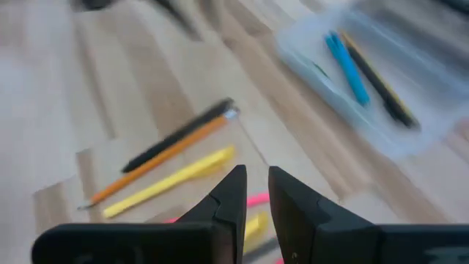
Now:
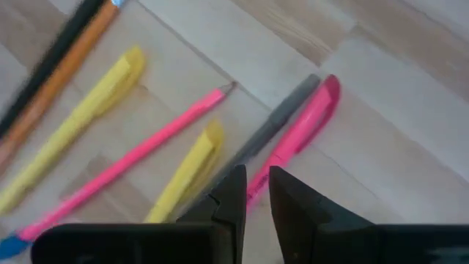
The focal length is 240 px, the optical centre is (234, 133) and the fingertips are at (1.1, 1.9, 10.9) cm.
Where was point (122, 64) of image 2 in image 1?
[219, 153]
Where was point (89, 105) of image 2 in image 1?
[189, 171]
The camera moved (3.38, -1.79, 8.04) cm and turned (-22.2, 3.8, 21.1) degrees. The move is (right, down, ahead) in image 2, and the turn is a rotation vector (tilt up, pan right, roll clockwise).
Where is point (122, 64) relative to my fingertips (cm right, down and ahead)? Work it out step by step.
In image 1: (219, 153)
Lens distortion: small
Without the rotation = (219, 153) rotated by (22.2, -3.8, -21.1) degrees = (193, 67)
Parallax in x = 193 - 122 = 71 px
Pixels from centre = 193 - 234 = -41 px
Depth = (focal length * move right - pixels from centre * move ahead) / parallax = (240 * 3.38 - (-41) * 8.04) / 71 = (811.2 - (-329.64)) / 71 = 1140.84 / 71 = 16.1 cm
Right of the camera ~ -7.7 cm
Down from the camera ~ -4.7 cm
Offset = (right, down, depth) - fingertips = (-7.7, -4.7, 16.1) - (1.1, 1.9, 10.9) = (-8.8, -6.6, 5.2) cm
Would the fingertips close on that exact spot? no
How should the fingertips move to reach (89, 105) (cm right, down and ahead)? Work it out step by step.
In image 1: (189, 171)
Lens distortion: small
Without the rotation = (189, 171) rotated by (22.2, -3.8, -21.1) degrees = (172, 96)
Parallax in x = 172 - 89 = 83 px
Pixels from centre = 172 - 234 = -62 px
Depth = (focal length * move right - pixels from centre * move ahead) / parallax = (240 * 3.38 - (-62) * 8.04) / 83 = (811.2 - (-498.48)) / 83 = 1309.68 / 83 = 15.8 cm
Right of the camera ~ -9.7 cm
Down from the camera ~ -1.8 cm
Offset = (right, down, depth) - fingertips = (-9.7, -1.8, 15.8) - (1.1, 1.9, 10.9) = (-10.8, -3.7, 4.9) cm
Would the fingertips close on that exact spot? no
